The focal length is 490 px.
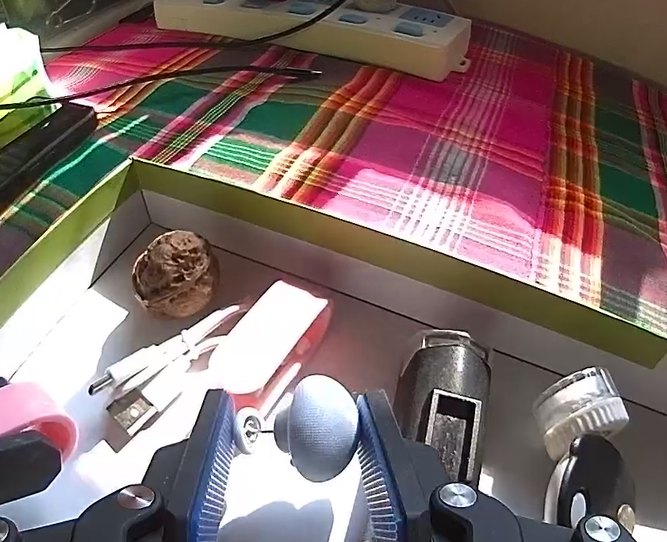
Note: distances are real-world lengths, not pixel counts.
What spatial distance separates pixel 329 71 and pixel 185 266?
19.9cm

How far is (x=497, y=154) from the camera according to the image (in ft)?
0.80

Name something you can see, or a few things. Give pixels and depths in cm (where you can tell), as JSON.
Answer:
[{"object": "dark metal cylinder", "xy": [444, 383], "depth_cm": 12.8}, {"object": "white cable", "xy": [166, 355]}, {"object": "walnut", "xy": [176, 275], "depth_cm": 15.0}, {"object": "small clear jar", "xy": [579, 407]}, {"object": "plaid cloth", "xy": [492, 129], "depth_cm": 26.2}, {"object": "grey ball", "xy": [316, 427], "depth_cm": 10.5}]

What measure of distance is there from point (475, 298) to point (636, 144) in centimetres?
21.6

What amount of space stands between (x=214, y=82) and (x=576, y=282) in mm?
243

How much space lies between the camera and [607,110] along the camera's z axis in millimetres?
293

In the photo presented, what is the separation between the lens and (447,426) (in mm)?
121

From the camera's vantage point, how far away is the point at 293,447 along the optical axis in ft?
0.35

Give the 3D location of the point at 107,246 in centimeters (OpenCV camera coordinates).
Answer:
(-8.9, -1.0, 17.7)

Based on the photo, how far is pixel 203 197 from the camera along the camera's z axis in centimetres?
17.3

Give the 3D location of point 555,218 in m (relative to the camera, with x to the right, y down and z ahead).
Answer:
(0.105, -0.025, 0.212)

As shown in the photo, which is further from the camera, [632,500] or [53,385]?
[53,385]

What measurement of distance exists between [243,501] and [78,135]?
216 millimetres

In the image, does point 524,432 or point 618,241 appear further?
point 618,241

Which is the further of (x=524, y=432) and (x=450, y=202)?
(x=450, y=202)

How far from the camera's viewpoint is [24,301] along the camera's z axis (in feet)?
0.48

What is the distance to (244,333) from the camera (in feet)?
0.45

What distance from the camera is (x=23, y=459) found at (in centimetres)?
9.2
